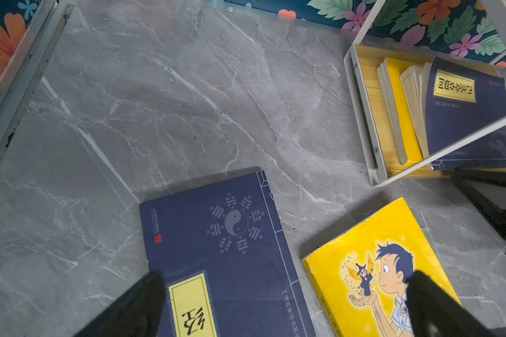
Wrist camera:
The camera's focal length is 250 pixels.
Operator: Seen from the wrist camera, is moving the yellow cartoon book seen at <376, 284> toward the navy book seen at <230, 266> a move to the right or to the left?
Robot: Left.
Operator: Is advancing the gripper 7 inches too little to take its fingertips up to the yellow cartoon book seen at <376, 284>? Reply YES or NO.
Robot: NO.
